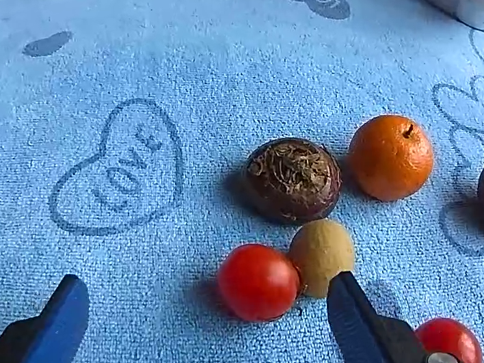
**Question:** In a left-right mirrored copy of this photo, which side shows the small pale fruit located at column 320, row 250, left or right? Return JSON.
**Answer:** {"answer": "left"}

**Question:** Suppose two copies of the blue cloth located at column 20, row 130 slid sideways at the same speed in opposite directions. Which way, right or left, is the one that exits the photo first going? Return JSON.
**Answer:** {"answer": "left"}

